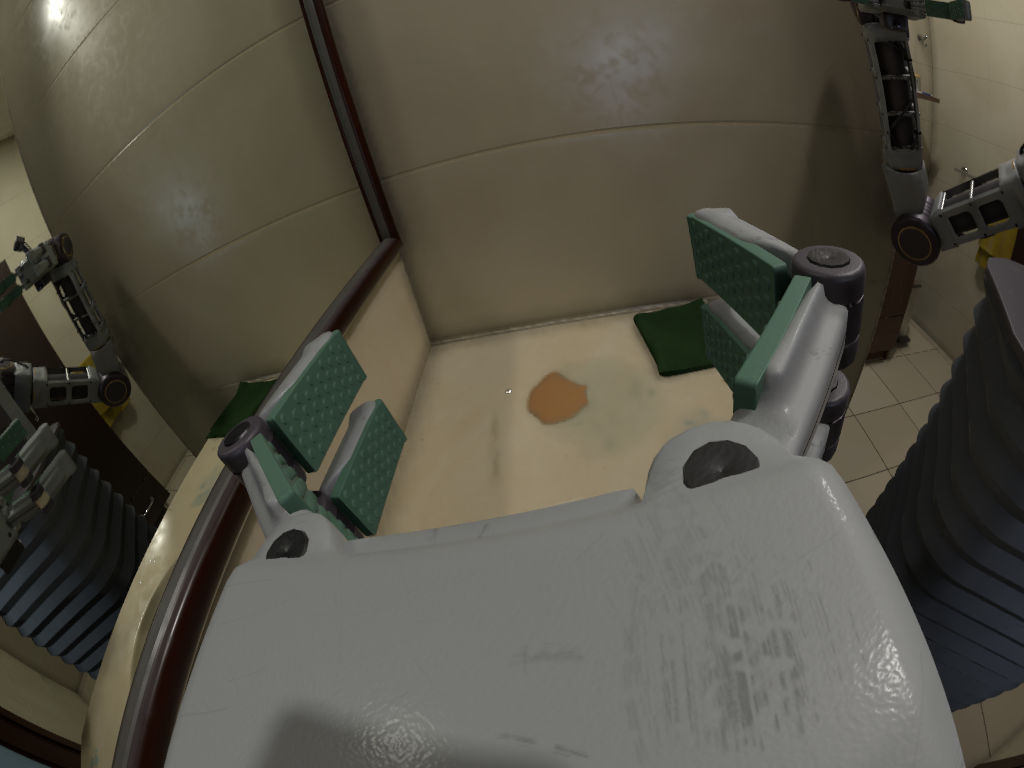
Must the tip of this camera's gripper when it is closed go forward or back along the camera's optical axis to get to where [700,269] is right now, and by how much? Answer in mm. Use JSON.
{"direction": "back", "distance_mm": 22}

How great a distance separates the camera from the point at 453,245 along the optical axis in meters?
0.618

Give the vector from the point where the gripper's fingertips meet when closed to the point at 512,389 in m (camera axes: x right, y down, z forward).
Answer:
(-0.004, 0.022, 0.466)

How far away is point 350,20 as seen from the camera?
0.382m

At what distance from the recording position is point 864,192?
1.588 feet

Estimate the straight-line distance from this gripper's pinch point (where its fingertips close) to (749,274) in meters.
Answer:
0.070

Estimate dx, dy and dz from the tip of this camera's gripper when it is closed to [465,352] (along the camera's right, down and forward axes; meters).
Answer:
(-0.084, -0.040, 0.569)

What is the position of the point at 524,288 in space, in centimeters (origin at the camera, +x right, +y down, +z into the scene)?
(2.1, -15.7, 66.4)

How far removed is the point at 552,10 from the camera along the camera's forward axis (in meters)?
0.382

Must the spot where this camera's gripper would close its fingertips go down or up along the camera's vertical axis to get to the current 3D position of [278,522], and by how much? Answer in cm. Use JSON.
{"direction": "down", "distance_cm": 3.8}

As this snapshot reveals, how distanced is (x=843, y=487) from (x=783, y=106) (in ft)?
2.292

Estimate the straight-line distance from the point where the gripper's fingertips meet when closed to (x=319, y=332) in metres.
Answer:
0.321

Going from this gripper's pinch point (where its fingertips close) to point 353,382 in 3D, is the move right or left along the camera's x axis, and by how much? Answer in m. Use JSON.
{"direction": "left", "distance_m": 0.056}

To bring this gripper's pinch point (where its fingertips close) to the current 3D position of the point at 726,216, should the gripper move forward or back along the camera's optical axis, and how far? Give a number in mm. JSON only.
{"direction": "back", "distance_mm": 37}

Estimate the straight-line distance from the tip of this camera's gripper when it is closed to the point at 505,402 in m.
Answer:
0.450

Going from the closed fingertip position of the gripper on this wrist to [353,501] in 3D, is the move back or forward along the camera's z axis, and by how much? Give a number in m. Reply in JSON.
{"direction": "back", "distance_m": 0.018}

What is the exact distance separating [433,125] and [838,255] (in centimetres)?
58.0

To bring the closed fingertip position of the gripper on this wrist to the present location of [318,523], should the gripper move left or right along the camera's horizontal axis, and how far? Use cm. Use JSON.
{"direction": "left", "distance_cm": 3.2}

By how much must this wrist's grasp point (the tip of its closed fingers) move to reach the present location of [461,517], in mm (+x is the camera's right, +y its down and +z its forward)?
(-61, 164, 314)

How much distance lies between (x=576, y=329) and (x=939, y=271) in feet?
7.632
